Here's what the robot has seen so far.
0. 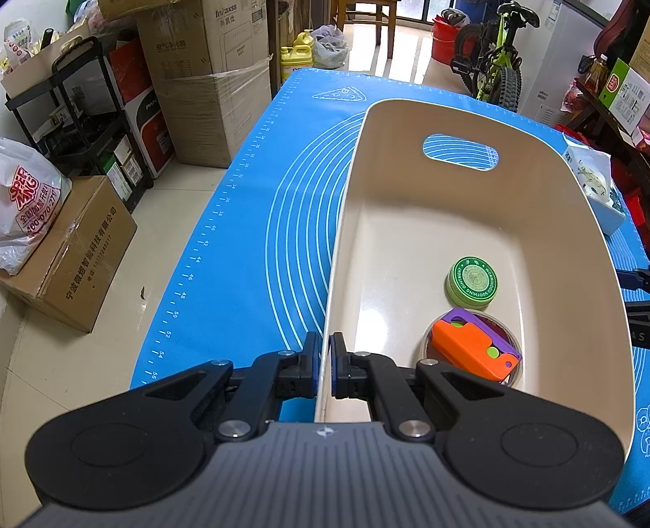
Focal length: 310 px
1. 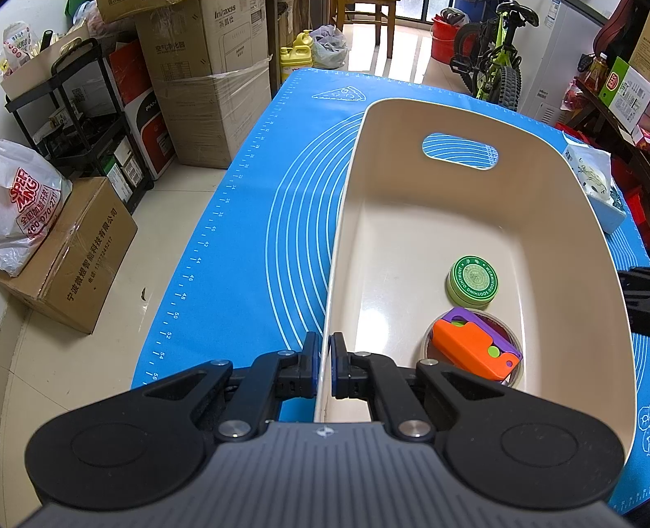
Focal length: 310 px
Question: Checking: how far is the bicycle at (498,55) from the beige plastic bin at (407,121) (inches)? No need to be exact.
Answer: Roughly 34 inches

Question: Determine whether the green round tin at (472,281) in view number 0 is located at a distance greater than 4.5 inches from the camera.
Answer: Yes

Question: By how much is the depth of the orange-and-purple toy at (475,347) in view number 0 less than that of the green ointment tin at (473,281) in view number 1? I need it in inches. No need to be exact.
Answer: 2 inches

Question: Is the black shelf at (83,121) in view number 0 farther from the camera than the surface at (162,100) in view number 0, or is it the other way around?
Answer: The surface at (162,100) in view number 0

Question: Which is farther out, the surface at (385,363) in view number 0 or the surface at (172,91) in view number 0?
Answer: The surface at (172,91) in view number 0

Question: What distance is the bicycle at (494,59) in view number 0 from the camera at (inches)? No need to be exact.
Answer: Roughly 28 inches

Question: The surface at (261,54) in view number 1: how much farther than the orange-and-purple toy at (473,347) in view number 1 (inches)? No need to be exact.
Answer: Roughly 28 inches

